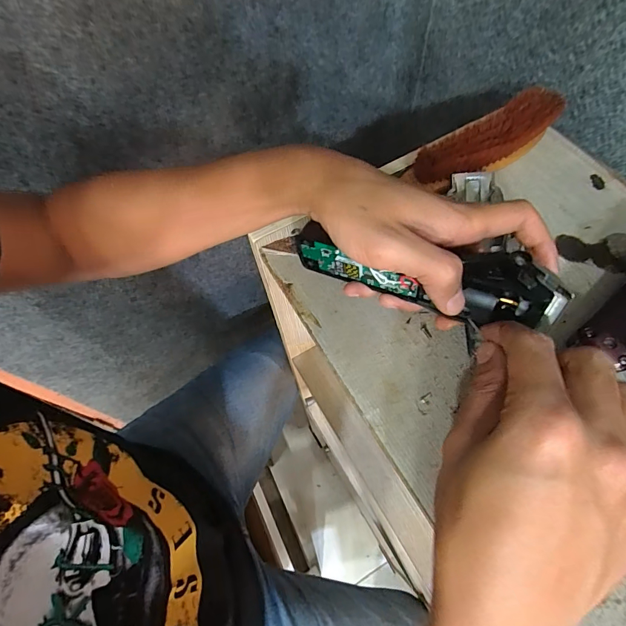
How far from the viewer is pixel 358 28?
493mm

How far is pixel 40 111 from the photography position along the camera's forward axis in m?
0.371

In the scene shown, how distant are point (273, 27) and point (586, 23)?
30.1 cm

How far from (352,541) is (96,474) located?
875 mm

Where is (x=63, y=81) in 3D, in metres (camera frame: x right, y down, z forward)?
(-0.233, -0.217, 0.363)

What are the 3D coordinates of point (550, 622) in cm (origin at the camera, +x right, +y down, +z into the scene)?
(9.3, 12.1, 15.2)

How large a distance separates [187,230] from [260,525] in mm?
493

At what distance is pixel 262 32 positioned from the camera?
42.7cm

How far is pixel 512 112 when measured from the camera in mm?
328

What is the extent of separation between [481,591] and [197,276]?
0.620 metres

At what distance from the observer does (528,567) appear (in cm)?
15.0

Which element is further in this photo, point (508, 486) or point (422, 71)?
point (422, 71)

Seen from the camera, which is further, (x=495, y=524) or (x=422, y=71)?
(x=422, y=71)

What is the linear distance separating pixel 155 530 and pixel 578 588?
0.922ft

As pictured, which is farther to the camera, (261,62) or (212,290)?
(212,290)

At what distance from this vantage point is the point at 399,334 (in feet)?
0.940

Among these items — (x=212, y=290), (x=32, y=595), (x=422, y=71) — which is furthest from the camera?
(x=212, y=290)

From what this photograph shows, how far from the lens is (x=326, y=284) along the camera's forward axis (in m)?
0.309

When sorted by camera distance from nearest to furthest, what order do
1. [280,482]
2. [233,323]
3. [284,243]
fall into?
[284,243] < [233,323] < [280,482]

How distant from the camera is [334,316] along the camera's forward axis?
297mm

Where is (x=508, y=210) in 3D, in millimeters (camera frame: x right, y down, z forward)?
(114, -60, 226)

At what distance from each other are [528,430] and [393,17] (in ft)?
1.803

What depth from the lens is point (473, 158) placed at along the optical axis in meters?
0.318
